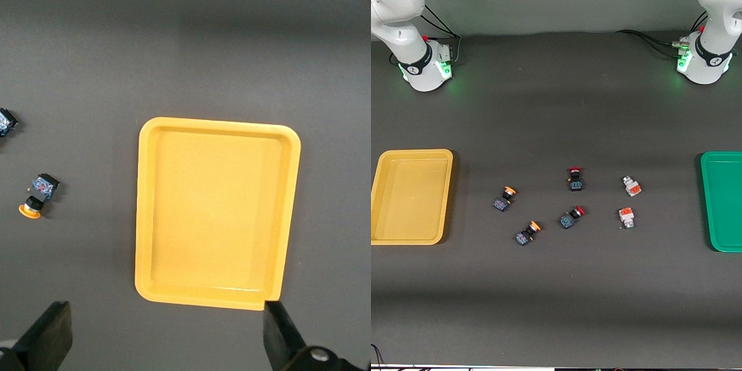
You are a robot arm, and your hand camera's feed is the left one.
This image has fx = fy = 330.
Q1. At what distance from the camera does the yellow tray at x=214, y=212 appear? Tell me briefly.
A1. The yellow tray at x=214, y=212 is at a depth of 0.597m.

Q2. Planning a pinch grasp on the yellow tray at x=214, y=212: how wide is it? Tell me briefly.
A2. Width-wise, the yellow tray at x=214, y=212 comes in at 0.270m.

